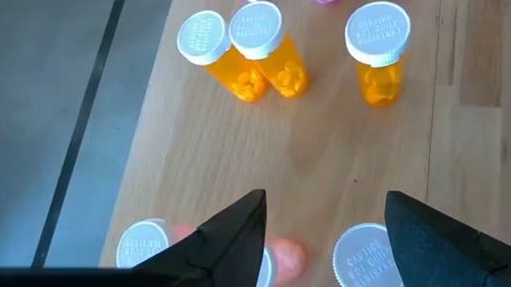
Input: Which way, left or right, is the wrong direction to pan the camera to centre the white cap at [378, 23]?
Output: left
Input: If a spotlight crossed the photo starting at the right edge, would it light the white cap at [378, 23] before or after lighting the centre?
Output: before
